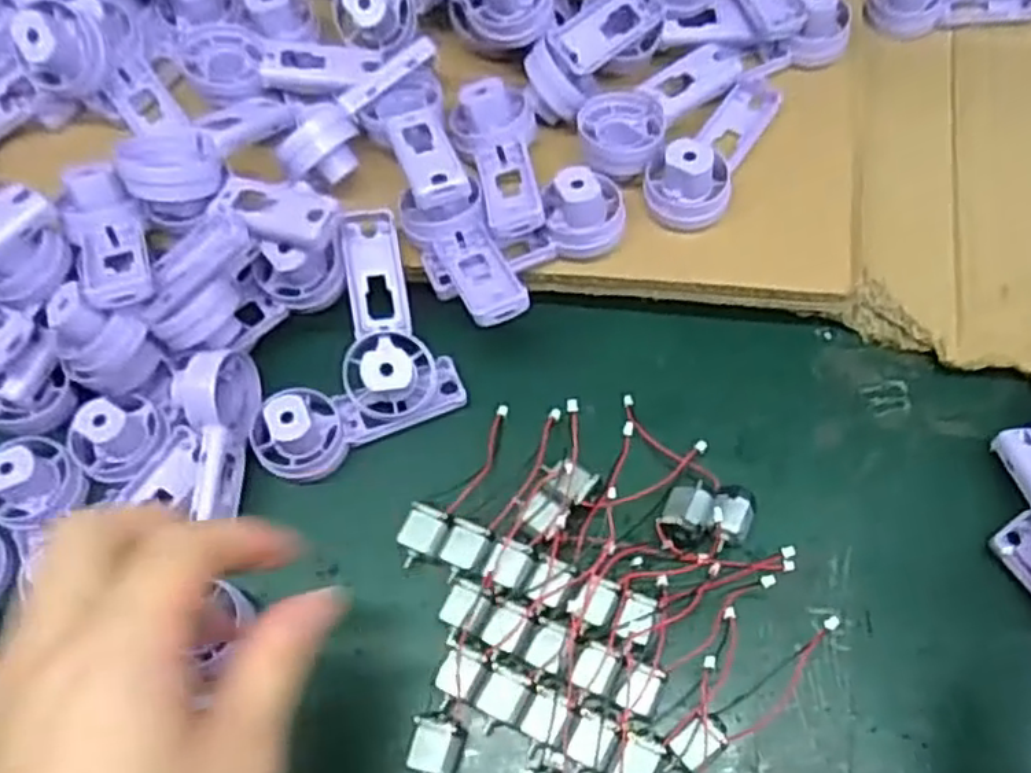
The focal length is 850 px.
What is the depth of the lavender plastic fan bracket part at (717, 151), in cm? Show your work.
Opposite edges: (745, 79), (667, 229)
True size ≈ 7.9 cm
Size in the image = √((745 - 667)² + (229 - 79)²) = 169 px
Distance from the camera = focal length × true size / size in the image = 850 × 7.9 / 169 = 39.7 cm
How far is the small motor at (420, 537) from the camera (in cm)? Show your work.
Opposite edges: (429, 505), (406, 564)
True size ≈ 2.7 cm
Size in the image = √((429 - 406)² + (564 - 505)²) = 63 px
Distance from the camera = focal length × true size / size in the image = 850 × 2.7 / 63 = 36.4 cm
